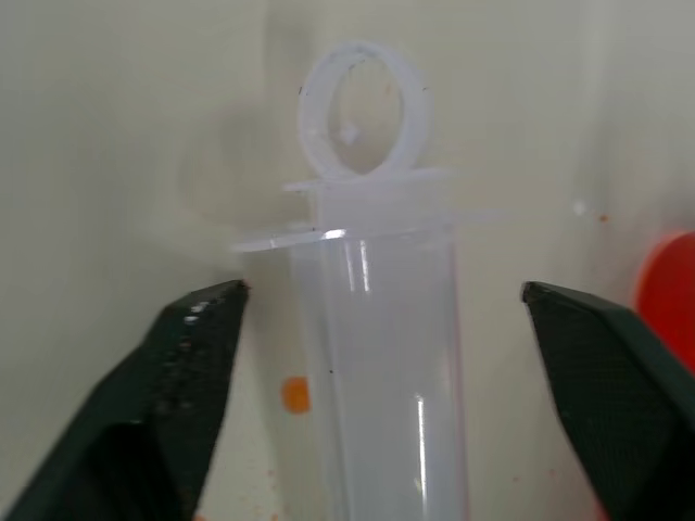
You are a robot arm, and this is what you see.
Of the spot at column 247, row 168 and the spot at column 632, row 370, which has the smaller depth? the spot at column 632, row 370
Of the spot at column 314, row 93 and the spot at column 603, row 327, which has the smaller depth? the spot at column 603, row 327
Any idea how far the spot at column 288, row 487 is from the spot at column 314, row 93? around 9.9 centimetres
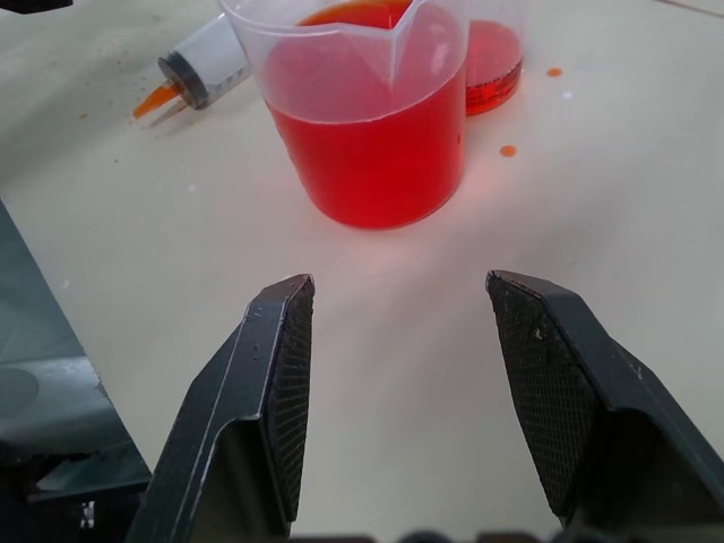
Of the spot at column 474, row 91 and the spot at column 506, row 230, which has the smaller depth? the spot at column 506, row 230
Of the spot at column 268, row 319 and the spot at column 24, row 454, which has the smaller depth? the spot at column 268, row 319
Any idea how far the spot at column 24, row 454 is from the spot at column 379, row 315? around 35.3 centimetres
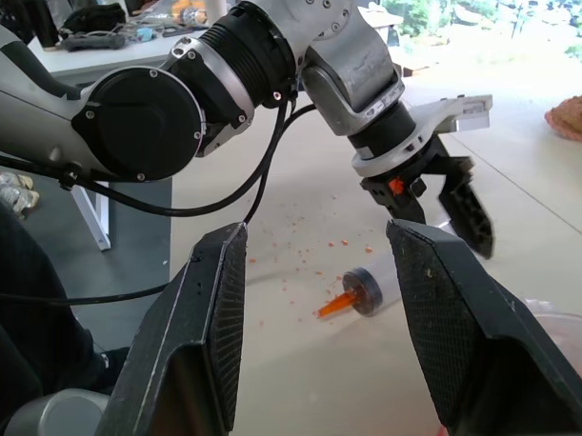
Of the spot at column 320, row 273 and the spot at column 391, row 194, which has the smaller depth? the spot at column 391, row 194
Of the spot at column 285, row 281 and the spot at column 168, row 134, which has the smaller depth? the spot at column 168, row 134
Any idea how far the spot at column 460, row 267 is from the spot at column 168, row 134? around 18.9 centimetres
